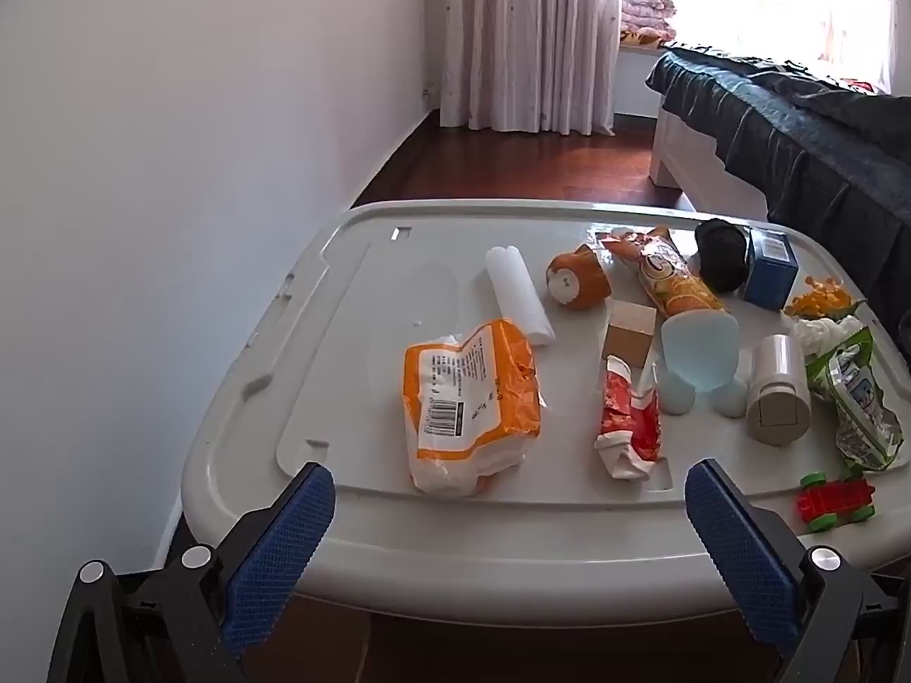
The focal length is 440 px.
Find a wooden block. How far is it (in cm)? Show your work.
Pixel: (632, 324)
Edge pixels: (607, 329), (652, 339)
Span in the image = sqrt((652 - 607)**2 + (339 - 329)**2) = 46 px
Actual span ~ 3.4 cm
Distance = focal length * actual span / span in the image = 440 * 3.4 / 46 = 32.5 cm
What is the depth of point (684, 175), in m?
1.145
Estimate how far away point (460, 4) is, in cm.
142.4
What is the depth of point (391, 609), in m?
0.200
